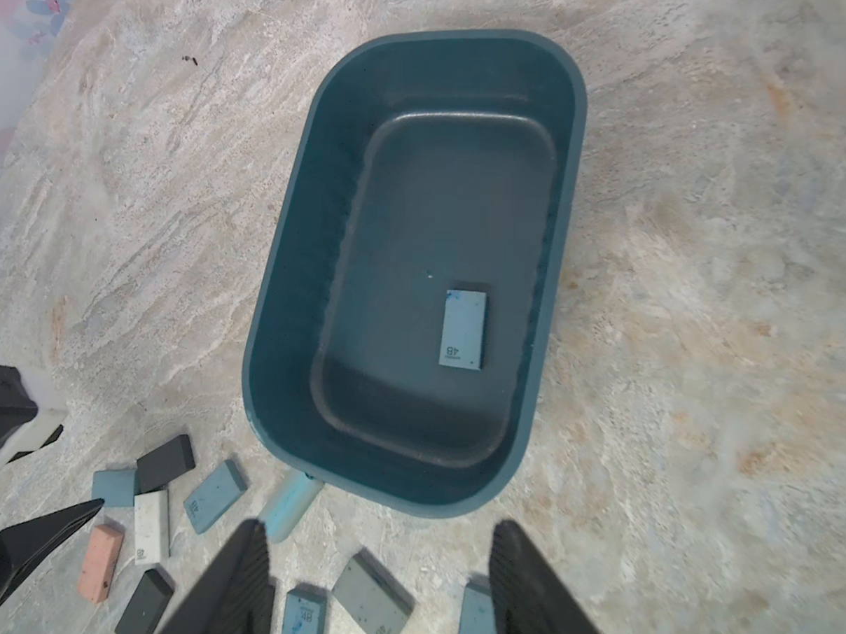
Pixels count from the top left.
If this photo were printed on thin paper and viewed through the back against a light, would the pale blue eraser @ <223, 486> appear to the left or right of the pale grey block eraser @ <466, 303>? right
Which direction, right or left, do you sweep the black eraser @ <139, 621> to get it farther from the gripper, as the camera sees it? left
To give the black eraser @ <139, 621> more sideways clearance from the pale grey block eraser @ <466, 303>, which way should the black eraser @ <139, 621> be slid in the image, left or right? left
Hit the pale blue eraser @ <223, 486> from its right side, as seen in the image: would it move toward the picture's middle? no
